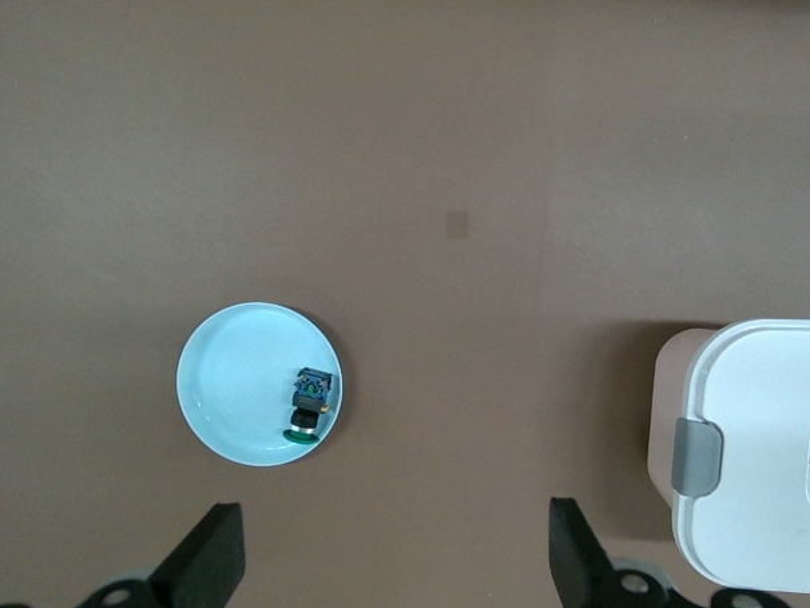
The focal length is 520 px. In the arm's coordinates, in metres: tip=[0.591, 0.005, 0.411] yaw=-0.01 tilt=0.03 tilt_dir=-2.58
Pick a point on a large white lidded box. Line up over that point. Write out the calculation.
Large white lidded box: pixel (783, 453)
Going straight down, the gripper lands at: (431, 330)
Error right in the picture ~ 0.298 m
Error up in the picture ~ -0.090 m
Picture right, in the arm's axes = (cos(yaw), sin(yaw)) = (cos(-0.01), sin(-0.01)) = (1.000, -0.010)
Picture up, in the arm's axes = (-sin(yaw), cos(yaw)) = (0.010, 1.000)
Move = error right * picture right + error up * picture up = 0.298 * (1.000, -0.010) + (-0.090) * (0.010, 1.000) = (0.297, -0.093) m
Target = tip + move = (0.591, 0.005) + (0.297, -0.093) = (0.888, -0.088) m
Length of the move = sqrt(0.297**2 + (-0.093)**2) = 0.311 m
Already lined up (within 0.02 m)? 0.311 >= 0.02, so no
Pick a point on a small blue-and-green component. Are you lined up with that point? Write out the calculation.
Small blue-and-green component: pixel (312, 401)
Going straight down, the gripper lands at: (431, 330)
Error right in the picture ~ -0.129 m
Error up in the picture ~ -0.070 m
Picture right, in the arm's axes = (cos(yaw), sin(yaw)) = (cos(-0.01), sin(-0.01)) = (1.000, -0.010)
Picture up, in the arm's axes = (-sin(yaw), cos(yaw)) = (0.010, 1.000)
Move = error right * picture right + error up * picture up = -0.129 * (1.000, -0.010) + (-0.070) * (0.010, 1.000) = (-0.130, -0.069) m
Target = tip + move = (0.591, 0.005) + (-0.130, -0.069) = (0.461, -0.064) m
Length of the move = sqrt((-0.130)**2 + (-0.069)**2) = 0.147 m
Lined up (within 0.02 m)? 0.147 >= 0.02, so no
